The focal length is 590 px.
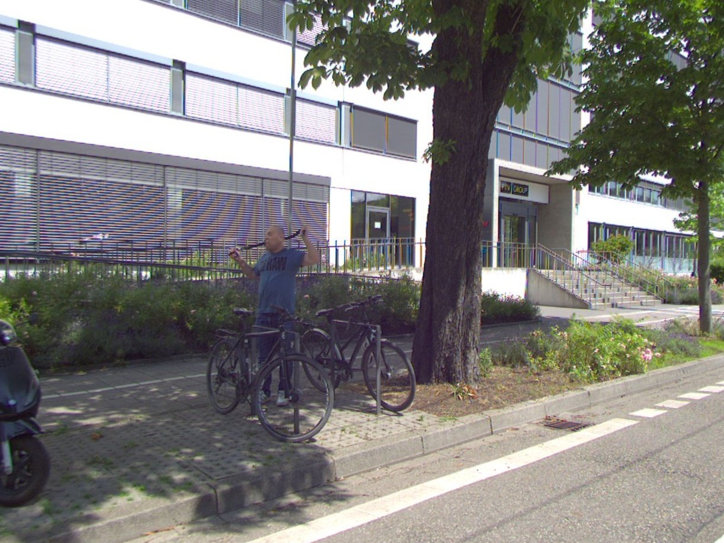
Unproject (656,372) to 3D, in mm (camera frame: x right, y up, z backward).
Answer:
(4223, -1397, -8556)

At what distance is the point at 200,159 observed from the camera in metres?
17.5

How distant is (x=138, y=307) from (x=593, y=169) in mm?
9728

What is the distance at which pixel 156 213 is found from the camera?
54.7 feet

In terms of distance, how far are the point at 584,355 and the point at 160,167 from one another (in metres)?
12.8

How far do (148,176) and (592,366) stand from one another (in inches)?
509

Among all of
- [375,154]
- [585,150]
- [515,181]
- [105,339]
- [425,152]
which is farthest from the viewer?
[515,181]

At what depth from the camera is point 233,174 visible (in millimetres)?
18245

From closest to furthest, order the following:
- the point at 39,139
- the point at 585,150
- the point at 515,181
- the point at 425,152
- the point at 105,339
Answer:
1. the point at 425,152
2. the point at 105,339
3. the point at 585,150
4. the point at 39,139
5. the point at 515,181

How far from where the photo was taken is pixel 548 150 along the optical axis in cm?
2969

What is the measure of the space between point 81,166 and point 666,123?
14280mm

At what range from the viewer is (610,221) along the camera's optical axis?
35.3 metres

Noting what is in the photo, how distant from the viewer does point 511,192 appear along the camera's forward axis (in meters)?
26.1

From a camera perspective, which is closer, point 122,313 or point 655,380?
point 655,380

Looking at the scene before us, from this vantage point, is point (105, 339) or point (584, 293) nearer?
point (105, 339)

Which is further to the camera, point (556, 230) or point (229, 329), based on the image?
point (556, 230)

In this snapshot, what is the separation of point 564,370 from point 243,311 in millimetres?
4905

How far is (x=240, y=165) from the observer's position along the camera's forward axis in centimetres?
1835

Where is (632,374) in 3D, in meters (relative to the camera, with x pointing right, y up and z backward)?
(3.71, -1.36, -8.19)

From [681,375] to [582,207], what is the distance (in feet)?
85.1

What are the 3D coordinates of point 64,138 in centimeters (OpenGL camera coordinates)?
(-780, 335, -1508)

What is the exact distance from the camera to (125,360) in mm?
8310

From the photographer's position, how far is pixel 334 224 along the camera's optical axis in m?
21.2
